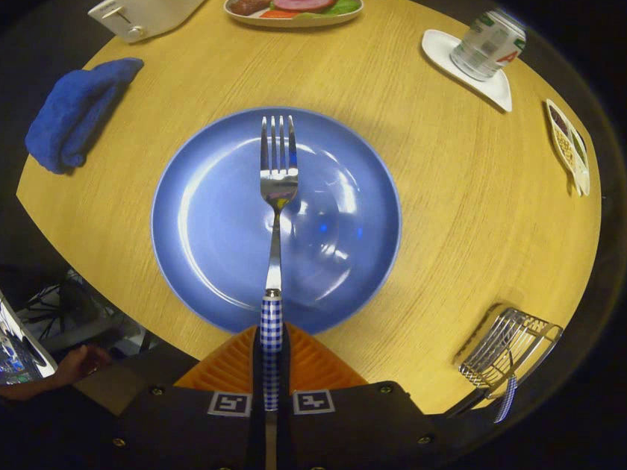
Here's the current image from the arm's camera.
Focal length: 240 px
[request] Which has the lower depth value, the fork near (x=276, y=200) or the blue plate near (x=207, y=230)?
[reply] the fork
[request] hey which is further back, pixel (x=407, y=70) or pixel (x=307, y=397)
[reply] pixel (x=407, y=70)
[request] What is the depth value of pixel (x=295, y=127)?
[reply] 183 mm
